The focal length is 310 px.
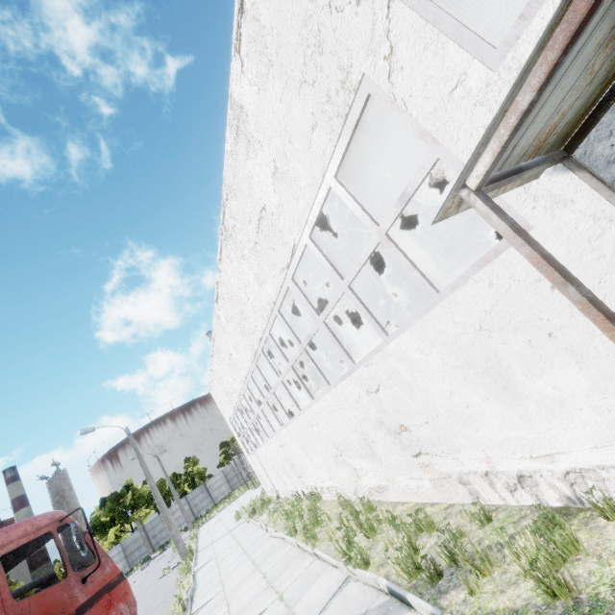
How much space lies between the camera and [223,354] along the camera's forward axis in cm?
1397

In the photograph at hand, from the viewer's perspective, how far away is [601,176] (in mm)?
2322

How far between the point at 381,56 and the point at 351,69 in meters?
0.45

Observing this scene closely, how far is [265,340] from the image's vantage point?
9.29m

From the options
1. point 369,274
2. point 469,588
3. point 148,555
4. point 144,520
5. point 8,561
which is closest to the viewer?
point 469,588

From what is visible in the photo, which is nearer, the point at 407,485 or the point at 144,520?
the point at 407,485

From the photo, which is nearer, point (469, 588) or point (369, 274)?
point (469, 588)

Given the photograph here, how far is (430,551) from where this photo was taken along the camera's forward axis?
4488 millimetres

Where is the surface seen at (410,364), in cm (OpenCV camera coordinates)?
(159, 88, 472)

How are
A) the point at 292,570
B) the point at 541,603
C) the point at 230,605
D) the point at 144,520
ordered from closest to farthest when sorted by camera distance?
the point at 541,603 → the point at 292,570 → the point at 230,605 → the point at 144,520

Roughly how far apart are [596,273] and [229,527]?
22973mm

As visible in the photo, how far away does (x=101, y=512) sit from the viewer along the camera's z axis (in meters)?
40.7

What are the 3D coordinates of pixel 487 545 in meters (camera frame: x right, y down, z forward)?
(2.27, 3.00, 3.87)

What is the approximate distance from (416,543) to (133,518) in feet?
169

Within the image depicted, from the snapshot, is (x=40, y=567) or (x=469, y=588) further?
(x=40, y=567)

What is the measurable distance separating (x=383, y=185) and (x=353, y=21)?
279 inches

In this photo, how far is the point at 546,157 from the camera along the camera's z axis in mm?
2158

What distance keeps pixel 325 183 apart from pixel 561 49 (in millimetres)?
3702

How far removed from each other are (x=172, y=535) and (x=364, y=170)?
2266cm

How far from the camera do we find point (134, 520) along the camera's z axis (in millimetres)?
42188

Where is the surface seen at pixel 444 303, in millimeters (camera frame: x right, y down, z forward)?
(1705, -54, 3828)

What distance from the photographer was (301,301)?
6660mm

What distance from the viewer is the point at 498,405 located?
3.79m
